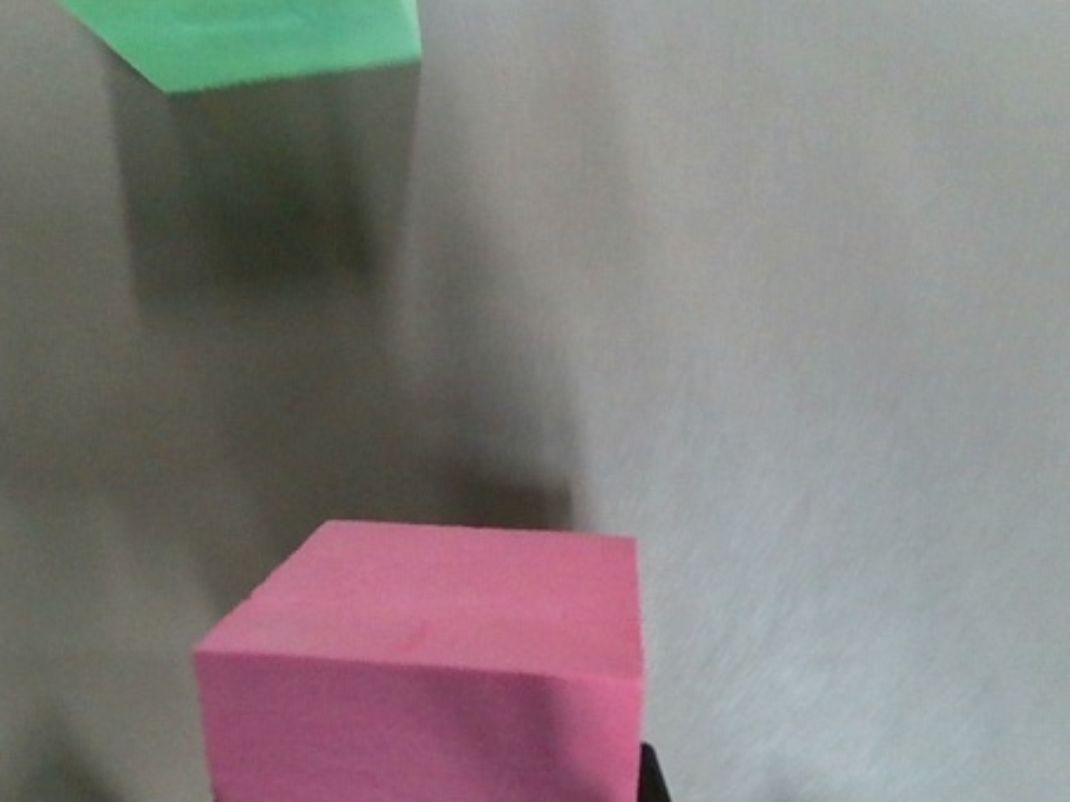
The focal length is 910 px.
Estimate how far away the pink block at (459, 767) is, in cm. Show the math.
Real size ≈ 5.5 cm
Edge pixels: (210, 767), (636, 767)
Size in pixels = 636 - 210 = 426 px
Depth = focal length * real size / size in pixels = 910 * 5.5 / 426 = 11.7 cm
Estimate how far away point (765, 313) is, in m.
0.20
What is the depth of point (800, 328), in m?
0.20
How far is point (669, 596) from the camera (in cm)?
20.5
